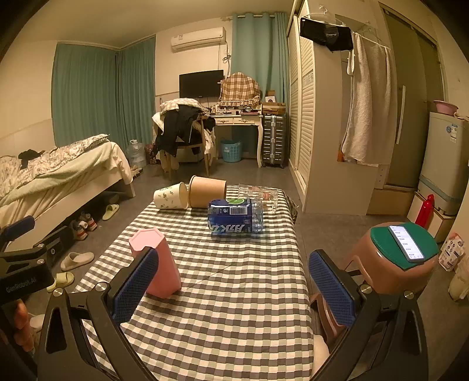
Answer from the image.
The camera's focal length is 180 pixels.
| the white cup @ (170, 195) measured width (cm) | 6.1 |
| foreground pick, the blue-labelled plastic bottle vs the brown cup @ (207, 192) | blue-labelled plastic bottle |
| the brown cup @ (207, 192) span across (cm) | 9.2 |
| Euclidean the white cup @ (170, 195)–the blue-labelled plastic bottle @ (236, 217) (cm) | 19.4 |
